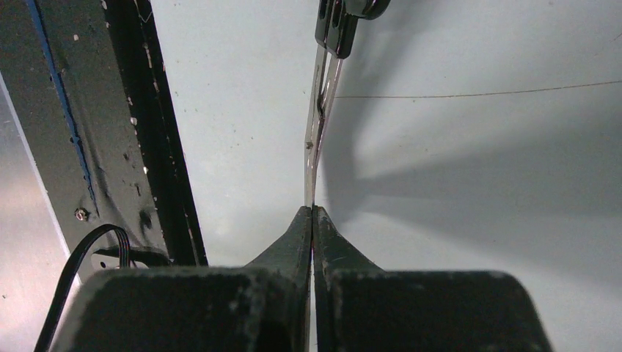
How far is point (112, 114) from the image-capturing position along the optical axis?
0.202 metres

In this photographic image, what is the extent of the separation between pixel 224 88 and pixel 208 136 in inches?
1.22

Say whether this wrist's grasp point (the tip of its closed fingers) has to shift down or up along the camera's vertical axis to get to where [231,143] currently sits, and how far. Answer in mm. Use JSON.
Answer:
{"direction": "up", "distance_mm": 36}

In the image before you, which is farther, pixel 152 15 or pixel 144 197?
pixel 144 197

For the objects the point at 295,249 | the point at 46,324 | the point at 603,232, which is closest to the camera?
the point at 295,249

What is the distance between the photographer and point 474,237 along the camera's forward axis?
0.142 metres

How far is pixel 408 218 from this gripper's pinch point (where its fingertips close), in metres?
0.046

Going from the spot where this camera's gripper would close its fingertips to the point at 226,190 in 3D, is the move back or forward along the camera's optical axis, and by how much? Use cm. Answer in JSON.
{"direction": "forward", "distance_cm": 4.0}

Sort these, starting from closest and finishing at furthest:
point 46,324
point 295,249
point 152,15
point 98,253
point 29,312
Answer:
1. point 295,249
2. point 152,15
3. point 46,324
4. point 98,253
5. point 29,312

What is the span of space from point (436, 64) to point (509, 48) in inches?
1.01

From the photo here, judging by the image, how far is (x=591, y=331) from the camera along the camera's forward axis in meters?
0.135

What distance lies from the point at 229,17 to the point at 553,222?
0.172m

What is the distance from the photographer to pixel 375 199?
154 millimetres

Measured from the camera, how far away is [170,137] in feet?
0.651

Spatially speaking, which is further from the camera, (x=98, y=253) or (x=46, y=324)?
(x=98, y=253)

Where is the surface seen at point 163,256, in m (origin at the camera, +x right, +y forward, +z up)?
(-0.109, 0.227, -0.057)

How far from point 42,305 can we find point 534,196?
44.1 centimetres

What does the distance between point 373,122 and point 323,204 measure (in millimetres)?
50

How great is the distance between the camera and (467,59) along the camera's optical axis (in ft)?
0.399

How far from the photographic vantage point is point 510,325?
3.1 cm

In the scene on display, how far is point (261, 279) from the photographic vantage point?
34 millimetres

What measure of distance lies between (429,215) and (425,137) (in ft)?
0.120

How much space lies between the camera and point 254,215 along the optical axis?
0.614 ft

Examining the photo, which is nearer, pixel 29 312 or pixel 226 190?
pixel 226 190

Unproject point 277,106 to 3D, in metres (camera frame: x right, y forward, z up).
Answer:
(-0.018, 0.159, 0.036)

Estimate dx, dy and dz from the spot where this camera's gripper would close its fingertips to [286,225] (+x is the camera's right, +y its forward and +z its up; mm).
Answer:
(-15, 31, -10)

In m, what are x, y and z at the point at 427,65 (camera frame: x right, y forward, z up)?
(0.046, 0.128, 0.045)
